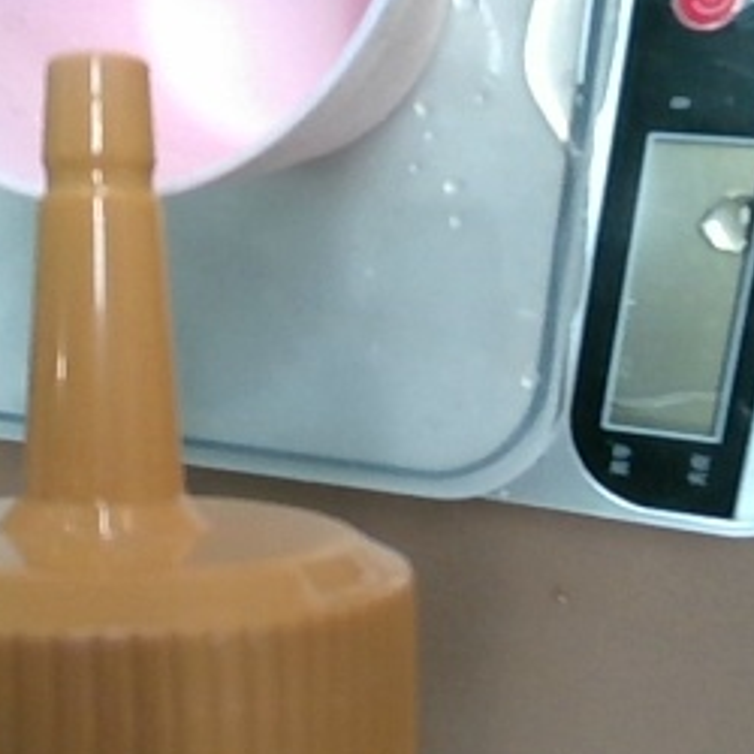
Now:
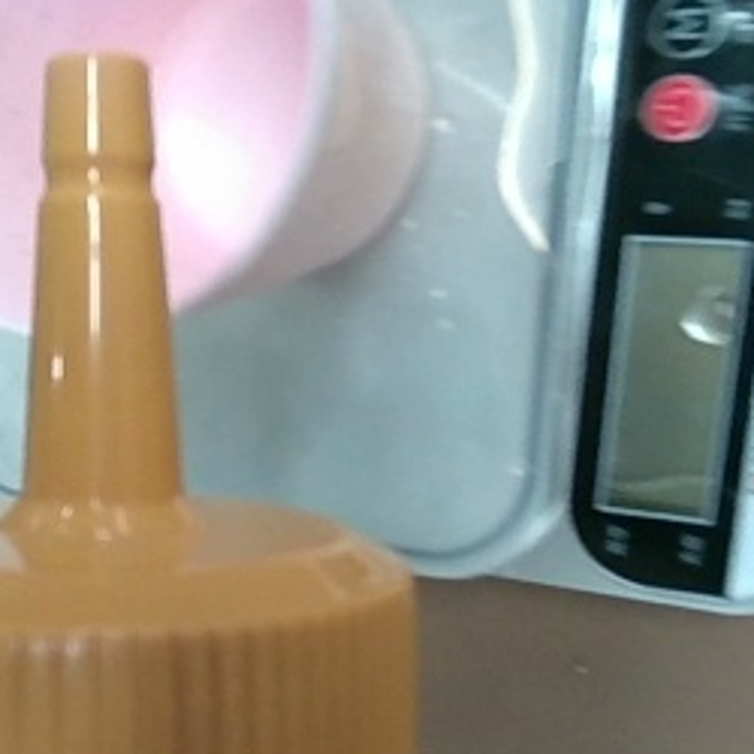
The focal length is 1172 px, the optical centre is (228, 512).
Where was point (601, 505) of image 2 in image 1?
[606, 422]
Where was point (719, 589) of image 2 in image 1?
[727, 511]
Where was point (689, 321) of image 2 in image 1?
[707, 225]
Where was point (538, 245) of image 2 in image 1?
[559, 141]
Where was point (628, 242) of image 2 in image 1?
[650, 139]
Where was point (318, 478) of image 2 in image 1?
[305, 391]
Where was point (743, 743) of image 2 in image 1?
[728, 672]
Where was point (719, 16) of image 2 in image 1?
out of view
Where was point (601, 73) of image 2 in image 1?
out of view
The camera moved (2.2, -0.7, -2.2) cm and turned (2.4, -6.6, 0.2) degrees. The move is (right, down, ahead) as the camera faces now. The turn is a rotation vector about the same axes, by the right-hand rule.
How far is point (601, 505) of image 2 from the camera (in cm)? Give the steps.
In image 1: (606, 422)
Lens distortion: small
With the camera's turn undone = (606, 422) rotated by (-2.4, 6.6, -0.2) degrees = (760, 467)
Disparity in x = 760 - 601 = 159 px
Pixels from centre = 760 - 228 = 532 px
Depth = (focal length · move right - pixels from centre · move ahead) / disparity = (1172 · 2.2 - 532 · (-2.2)) / 159 = (2578.4 - (-1170.4)) / 159 = 3748.8 / 159 = 23.6 cm
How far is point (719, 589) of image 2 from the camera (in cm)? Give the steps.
In image 1: (727, 511)
Lens distortion: small
With the camera's turn undone = (727, 511) rotated by (-2.4, 6.6, -0.2) degrees = (896, 559)
Disparity in x = 896 - 719 = 177 px
Pixels from centre = 896 - 228 = 668 px
Depth = (focal length · move right - pixels from centre · move ahead) / disparity = (1172 · 2.2 - 668 · (-2.2)) / 177 = (2578.4 - (-1469.6)) / 177 = 4048 / 177 = 22.9 cm
